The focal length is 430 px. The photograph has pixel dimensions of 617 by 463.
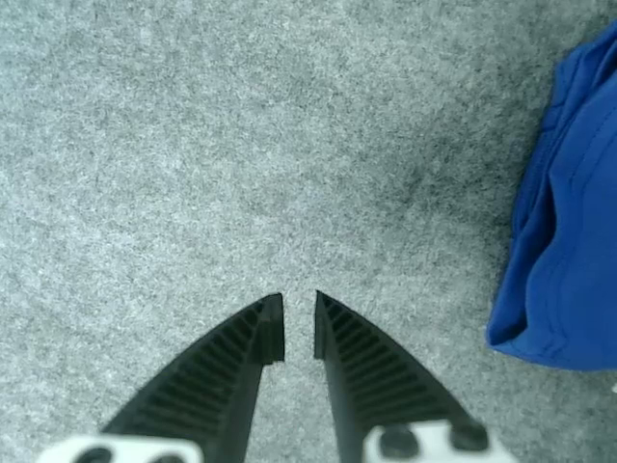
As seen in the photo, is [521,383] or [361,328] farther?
[521,383]

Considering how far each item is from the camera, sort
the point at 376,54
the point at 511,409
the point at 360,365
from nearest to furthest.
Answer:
the point at 360,365 → the point at 376,54 → the point at 511,409

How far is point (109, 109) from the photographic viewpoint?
0.662 feet

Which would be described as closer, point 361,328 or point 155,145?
point 361,328

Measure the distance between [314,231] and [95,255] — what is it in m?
0.109

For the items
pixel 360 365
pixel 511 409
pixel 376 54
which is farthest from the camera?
pixel 511 409

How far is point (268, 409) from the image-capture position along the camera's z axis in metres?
0.228

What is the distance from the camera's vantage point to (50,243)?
217 millimetres

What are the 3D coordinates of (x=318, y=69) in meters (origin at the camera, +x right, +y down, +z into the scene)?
(0.005, -0.072, 0.194)

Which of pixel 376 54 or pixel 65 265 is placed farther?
pixel 65 265

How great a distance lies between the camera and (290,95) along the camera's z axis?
19.6 cm

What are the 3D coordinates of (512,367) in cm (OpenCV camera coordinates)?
(10.1, 6.6, 21.4)

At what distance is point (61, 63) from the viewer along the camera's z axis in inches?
7.83

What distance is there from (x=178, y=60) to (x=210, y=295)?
0.111 meters

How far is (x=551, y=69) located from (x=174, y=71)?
16.5cm

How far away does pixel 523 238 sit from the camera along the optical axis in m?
0.181

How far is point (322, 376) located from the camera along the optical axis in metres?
0.222

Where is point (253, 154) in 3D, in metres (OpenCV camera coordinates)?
(-0.025, -0.036, 0.202)

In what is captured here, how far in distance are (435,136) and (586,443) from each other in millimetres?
173

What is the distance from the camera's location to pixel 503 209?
0.201m

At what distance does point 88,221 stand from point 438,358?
0.184 m

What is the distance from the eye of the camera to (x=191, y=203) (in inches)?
8.21

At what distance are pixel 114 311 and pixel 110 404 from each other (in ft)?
0.175
